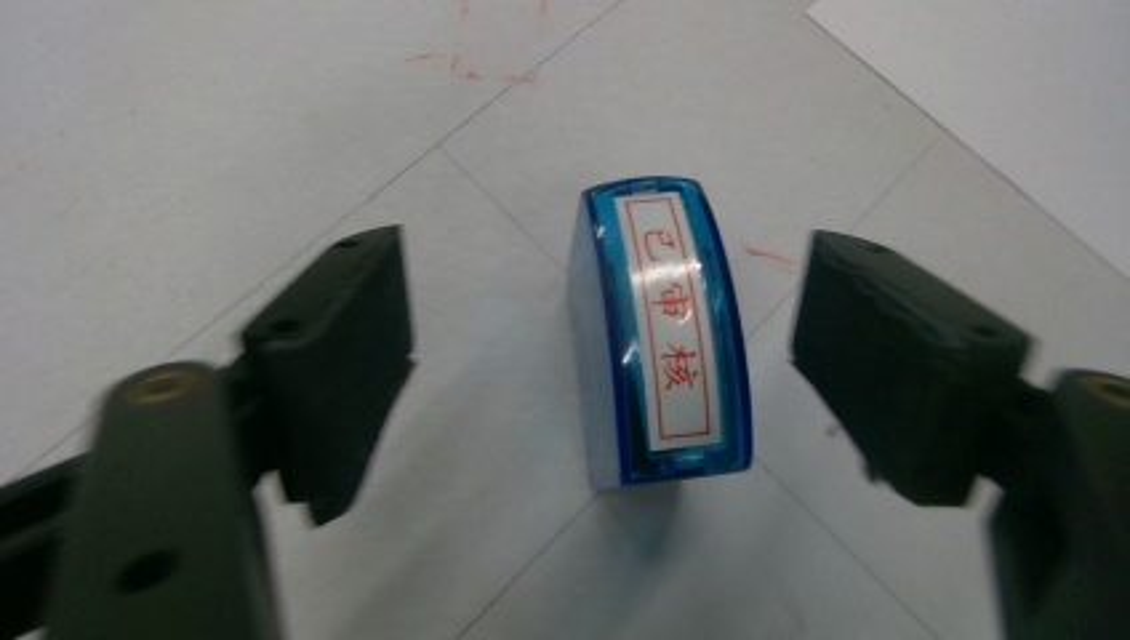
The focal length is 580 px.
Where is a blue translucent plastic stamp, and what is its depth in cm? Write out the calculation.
Position in the image: (654, 305)
Opposite edges: (639, 181), (675, 477)
Size in pixels = √((675 - 639)² + (477 - 181)²) = 298 px
Real size ≈ 4.4 cm
Depth = focal length · real size / size in pixels = 580 · 4.4 / 298 = 8.6 cm
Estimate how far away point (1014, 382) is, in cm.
6.7
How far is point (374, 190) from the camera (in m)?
0.145
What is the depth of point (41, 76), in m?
0.152
